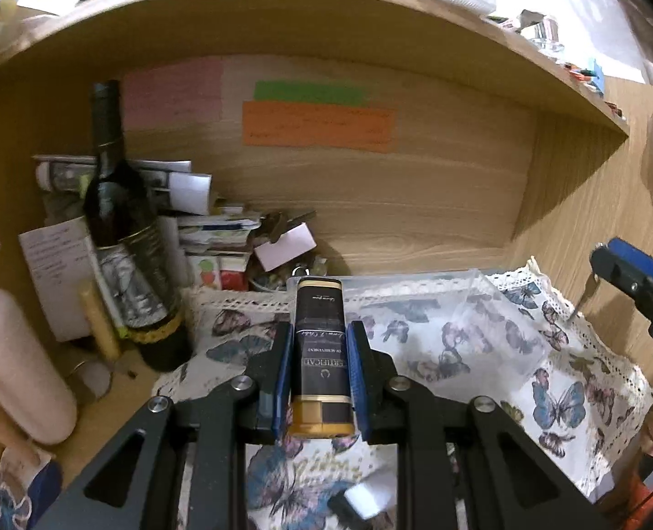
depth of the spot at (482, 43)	5.5 inches
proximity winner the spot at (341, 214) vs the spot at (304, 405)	The spot at (304, 405)
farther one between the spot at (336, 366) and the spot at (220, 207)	The spot at (220, 207)
